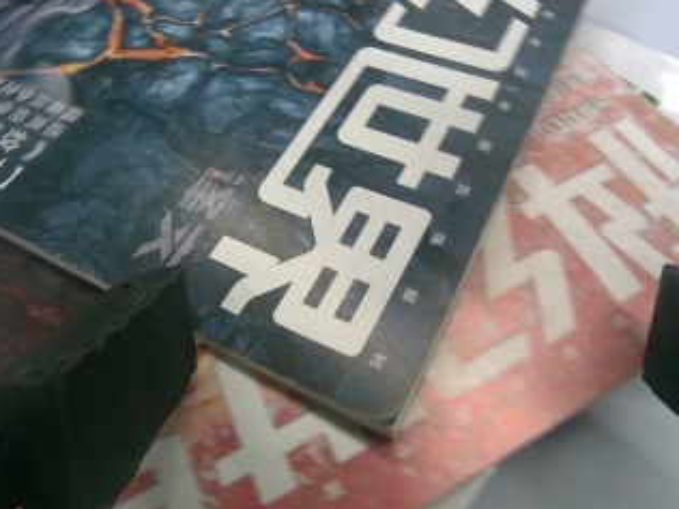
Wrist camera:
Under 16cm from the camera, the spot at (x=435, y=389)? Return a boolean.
True

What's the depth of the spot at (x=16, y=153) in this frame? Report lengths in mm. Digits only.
114

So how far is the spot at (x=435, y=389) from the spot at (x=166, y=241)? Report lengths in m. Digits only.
0.062

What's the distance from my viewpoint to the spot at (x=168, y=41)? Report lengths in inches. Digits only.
5.1

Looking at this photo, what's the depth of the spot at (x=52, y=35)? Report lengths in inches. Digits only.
5.5

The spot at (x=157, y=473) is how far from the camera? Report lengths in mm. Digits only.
91

